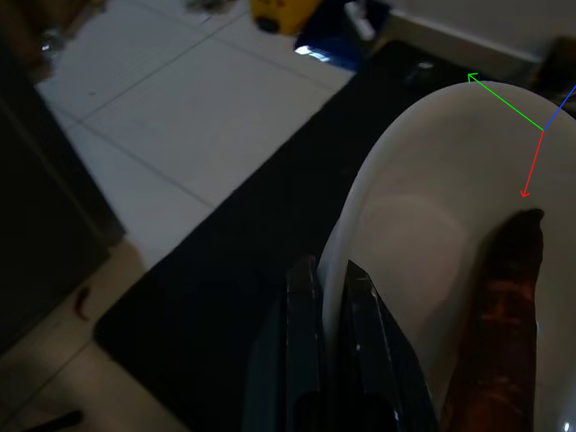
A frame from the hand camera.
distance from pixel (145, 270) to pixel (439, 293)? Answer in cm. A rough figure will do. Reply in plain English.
About 80 centimeters.
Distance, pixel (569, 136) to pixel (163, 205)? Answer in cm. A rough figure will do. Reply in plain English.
90 centimeters or so.
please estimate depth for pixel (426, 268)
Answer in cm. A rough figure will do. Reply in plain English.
That's 13 centimeters.
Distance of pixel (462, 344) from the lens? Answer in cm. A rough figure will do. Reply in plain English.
The camera is 12 centimeters from pixel (462, 344).
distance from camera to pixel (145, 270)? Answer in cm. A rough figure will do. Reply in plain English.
Depth: 85 centimeters.
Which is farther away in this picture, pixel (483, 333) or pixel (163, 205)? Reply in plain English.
I'd go with pixel (163, 205).
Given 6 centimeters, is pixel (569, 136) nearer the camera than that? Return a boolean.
False
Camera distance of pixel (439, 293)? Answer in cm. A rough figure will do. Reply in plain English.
It's 13 centimeters away.
